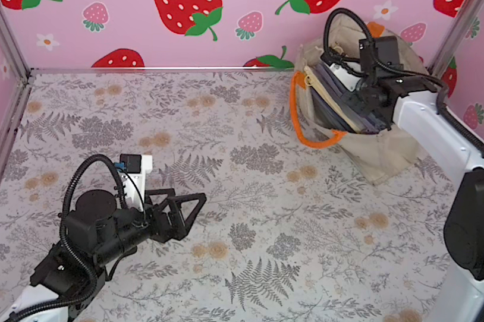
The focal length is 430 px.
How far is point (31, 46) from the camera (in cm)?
120.5
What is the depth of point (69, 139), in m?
1.096
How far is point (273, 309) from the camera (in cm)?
83.8
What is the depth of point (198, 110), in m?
1.150
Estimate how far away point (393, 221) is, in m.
0.951
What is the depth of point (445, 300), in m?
0.612
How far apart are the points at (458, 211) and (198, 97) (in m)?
0.751
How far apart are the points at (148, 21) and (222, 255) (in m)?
0.625
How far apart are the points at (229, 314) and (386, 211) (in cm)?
41.6
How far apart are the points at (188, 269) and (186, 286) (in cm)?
3.4
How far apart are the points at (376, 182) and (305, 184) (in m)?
0.165
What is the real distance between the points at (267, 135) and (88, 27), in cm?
55.6
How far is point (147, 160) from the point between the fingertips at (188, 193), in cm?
10.9
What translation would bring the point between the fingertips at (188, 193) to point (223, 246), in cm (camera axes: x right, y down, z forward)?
6.6, 13.9, 14.3
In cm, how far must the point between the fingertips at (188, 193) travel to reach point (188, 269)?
21.0
